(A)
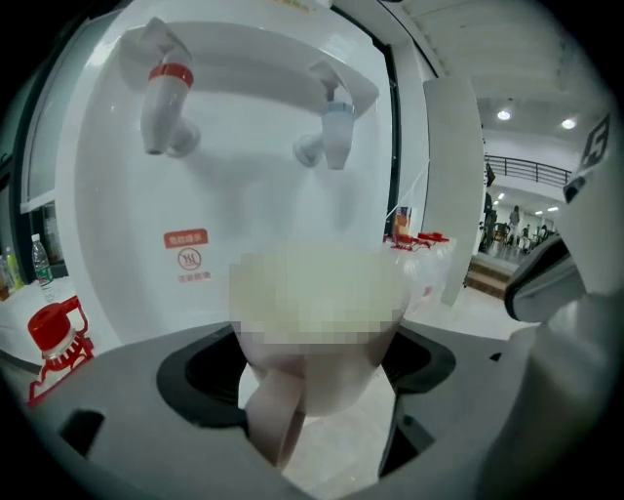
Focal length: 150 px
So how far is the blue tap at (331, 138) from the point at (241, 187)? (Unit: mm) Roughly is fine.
I get 73mm.
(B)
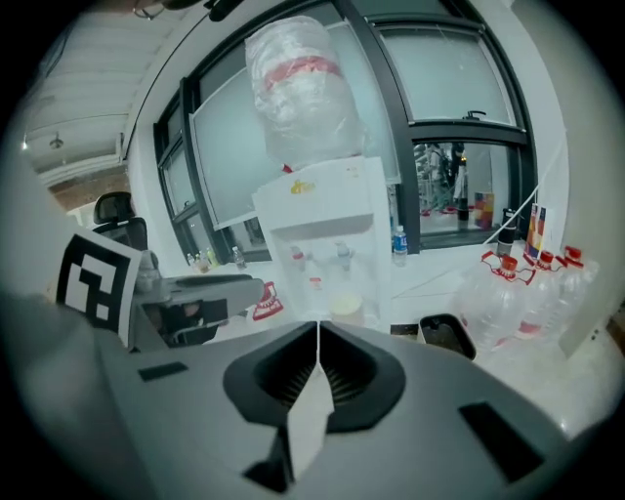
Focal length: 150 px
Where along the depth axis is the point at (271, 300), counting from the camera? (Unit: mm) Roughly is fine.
I'd say 521mm.
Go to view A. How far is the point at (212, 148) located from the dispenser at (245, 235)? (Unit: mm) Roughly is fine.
Approximately 70mm.
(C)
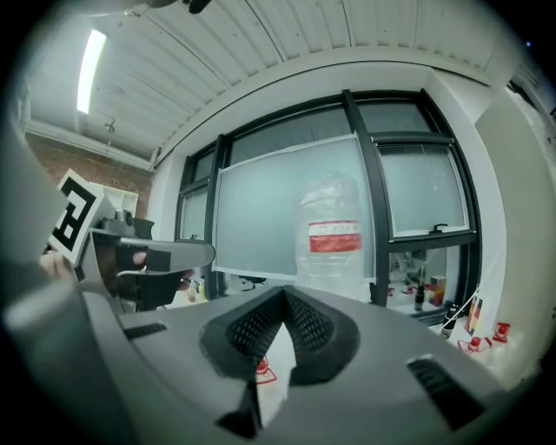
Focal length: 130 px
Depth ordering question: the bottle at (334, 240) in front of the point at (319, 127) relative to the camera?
Yes.
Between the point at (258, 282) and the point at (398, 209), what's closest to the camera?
The point at (398, 209) is the nearer one.
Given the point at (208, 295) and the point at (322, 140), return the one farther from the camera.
The point at (208, 295) is farther.
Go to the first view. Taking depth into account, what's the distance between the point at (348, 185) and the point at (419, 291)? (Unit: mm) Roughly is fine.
It comes to 645mm.
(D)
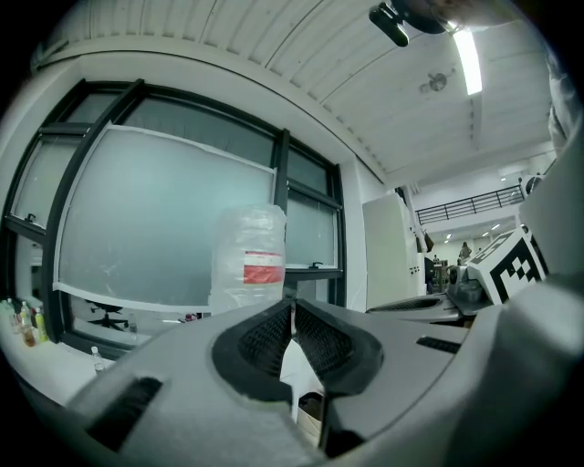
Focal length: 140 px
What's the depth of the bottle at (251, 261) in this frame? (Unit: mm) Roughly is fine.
I'd estimate 391mm.
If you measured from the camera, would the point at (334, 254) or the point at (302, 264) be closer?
The point at (302, 264) sits closer.
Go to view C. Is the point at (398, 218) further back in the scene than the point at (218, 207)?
No.
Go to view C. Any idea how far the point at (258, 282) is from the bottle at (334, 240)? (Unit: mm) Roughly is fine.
About 1164mm.
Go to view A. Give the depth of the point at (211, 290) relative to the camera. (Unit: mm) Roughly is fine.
Roughly 104mm.
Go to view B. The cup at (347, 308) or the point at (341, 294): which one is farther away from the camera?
The more distant is the point at (341, 294).
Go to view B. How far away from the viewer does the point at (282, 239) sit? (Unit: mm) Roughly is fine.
The camera is 365mm from the point at (282, 239).
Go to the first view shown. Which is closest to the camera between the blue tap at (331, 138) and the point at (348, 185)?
The blue tap at (331, 138), by the look of it.
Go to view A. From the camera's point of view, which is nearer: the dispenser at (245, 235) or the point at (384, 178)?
The dispenser at (245, 235), by the look of it.
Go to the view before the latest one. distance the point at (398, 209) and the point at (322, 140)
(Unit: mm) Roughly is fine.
About 855mm, straight-line.
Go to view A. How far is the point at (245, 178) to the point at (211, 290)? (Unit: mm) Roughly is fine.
Around 93mm.
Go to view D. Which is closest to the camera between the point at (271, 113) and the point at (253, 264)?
Pretty sure it's the point at (253, 264).
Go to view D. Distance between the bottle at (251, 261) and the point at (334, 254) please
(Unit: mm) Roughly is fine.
Estimated: 1339mm.
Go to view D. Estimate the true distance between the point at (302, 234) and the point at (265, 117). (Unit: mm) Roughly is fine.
They're about 1295mm apart.
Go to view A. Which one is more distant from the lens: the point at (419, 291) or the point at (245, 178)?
The point at (419, 291) sits farther back.
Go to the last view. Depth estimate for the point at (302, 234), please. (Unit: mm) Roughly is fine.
Estimated at 1323mm.
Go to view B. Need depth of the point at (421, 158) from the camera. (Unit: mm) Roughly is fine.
Roughly 684mm from the viewpoint.
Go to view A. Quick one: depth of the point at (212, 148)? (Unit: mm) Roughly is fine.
Depth: 80mm.
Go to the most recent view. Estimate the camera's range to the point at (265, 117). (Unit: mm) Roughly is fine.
Somewhere near 1169mm.
